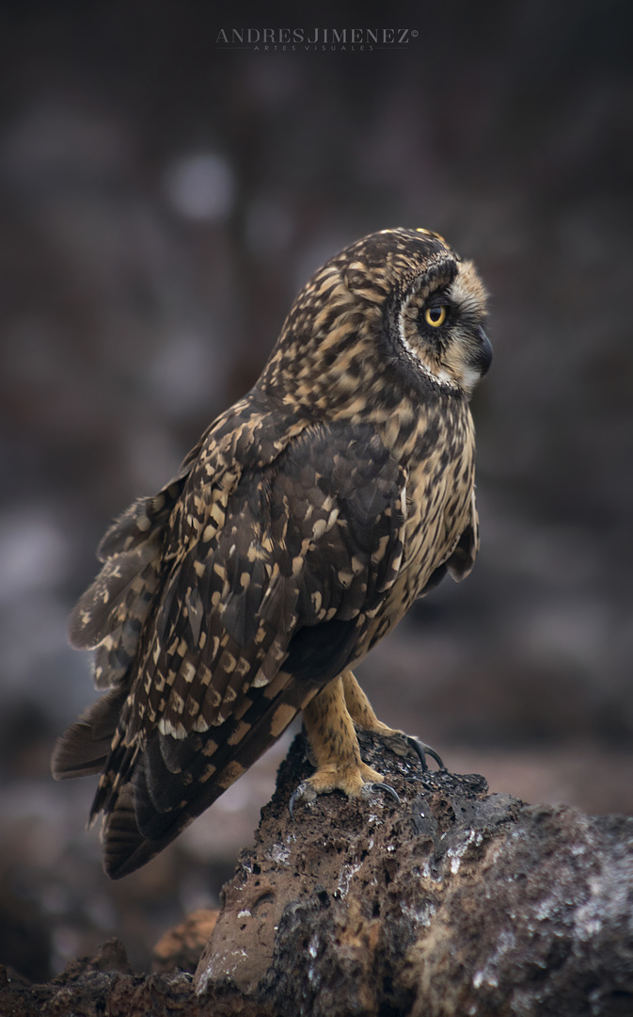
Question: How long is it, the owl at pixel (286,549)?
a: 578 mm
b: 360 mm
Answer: b: 360 mm

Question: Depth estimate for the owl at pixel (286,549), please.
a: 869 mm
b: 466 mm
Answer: b: 466 mm

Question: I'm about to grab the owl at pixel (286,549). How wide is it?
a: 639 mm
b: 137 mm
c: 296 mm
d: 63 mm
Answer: b: 137 mm

